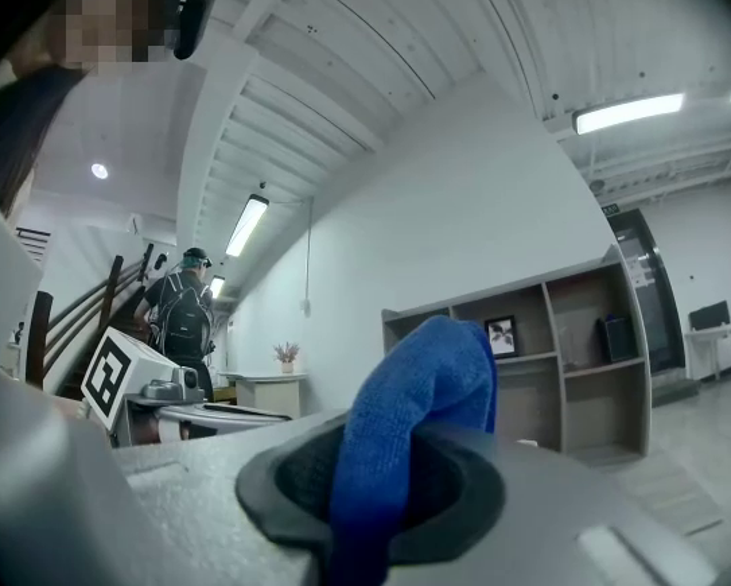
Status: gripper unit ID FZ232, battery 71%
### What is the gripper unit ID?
FZ232

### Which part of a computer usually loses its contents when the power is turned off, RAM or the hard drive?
RAM

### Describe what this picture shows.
A wide-angle indoor view shows a blue cloth close to the camera, a shelving unit against a white wall, and a person wearing a backpack near a staircase.

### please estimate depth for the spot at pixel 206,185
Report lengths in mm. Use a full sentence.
The photo places the spot at pixel 206,185 at a depth of 1784 mm.

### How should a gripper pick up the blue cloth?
Pinch a raised fold of the fabric gently and lift it slowly so it doesn't snag.

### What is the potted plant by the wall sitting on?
A pale counter or table

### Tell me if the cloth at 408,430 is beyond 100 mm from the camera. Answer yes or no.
no

